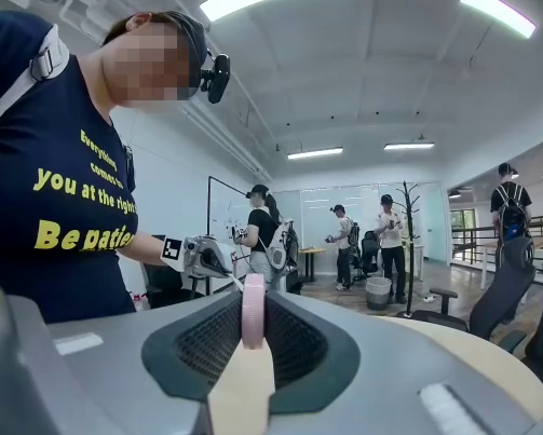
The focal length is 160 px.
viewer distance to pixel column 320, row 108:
301 centimeters
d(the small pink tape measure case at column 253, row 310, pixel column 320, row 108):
390 centimeters
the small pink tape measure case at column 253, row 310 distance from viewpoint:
10 centimeters
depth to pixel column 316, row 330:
6 centimeters
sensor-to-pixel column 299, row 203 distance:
460 centimeters
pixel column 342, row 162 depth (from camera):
439 centimeters
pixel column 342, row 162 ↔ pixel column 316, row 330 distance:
506 centimeters
